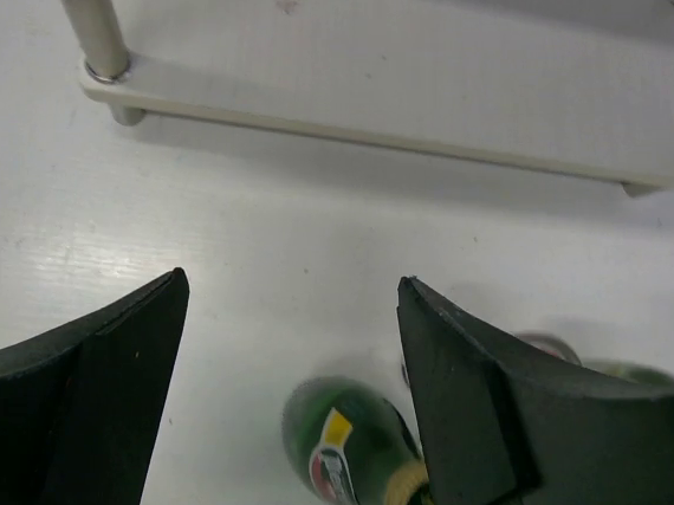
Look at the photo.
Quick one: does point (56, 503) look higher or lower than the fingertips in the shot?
lower
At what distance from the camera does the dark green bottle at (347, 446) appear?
approx. 8.5 inches
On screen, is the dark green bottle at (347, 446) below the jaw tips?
yes
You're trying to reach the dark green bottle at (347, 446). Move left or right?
right
